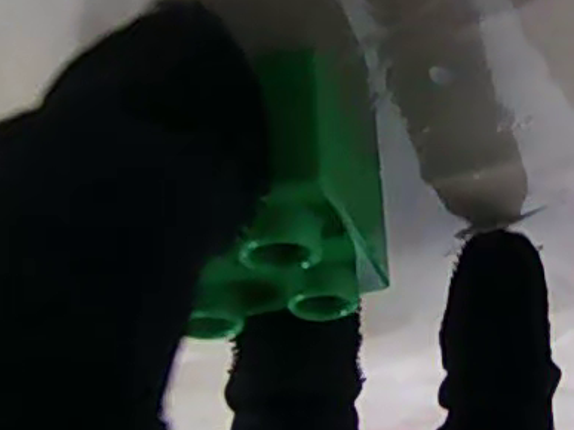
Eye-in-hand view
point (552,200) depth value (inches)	5.5
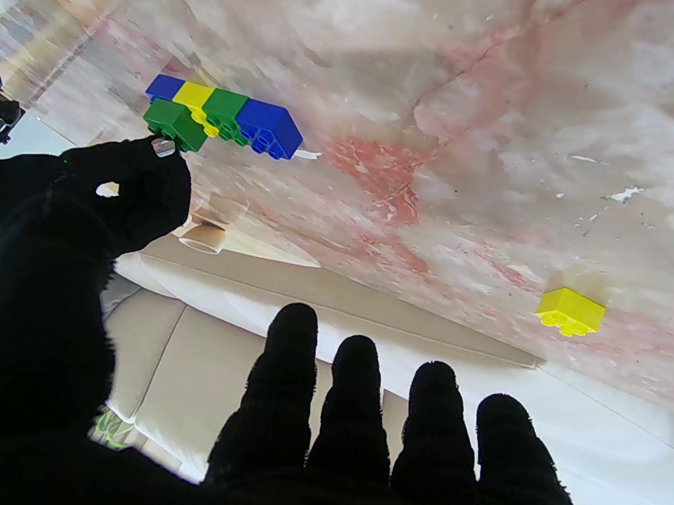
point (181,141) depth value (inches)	11.7
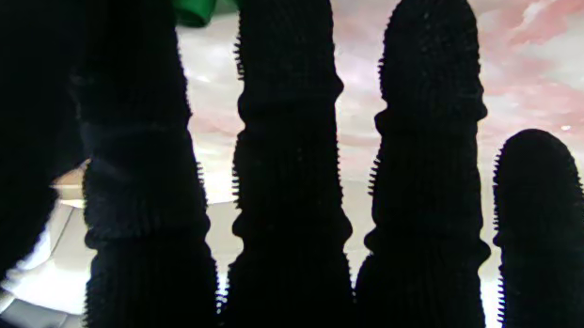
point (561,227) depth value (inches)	4.9
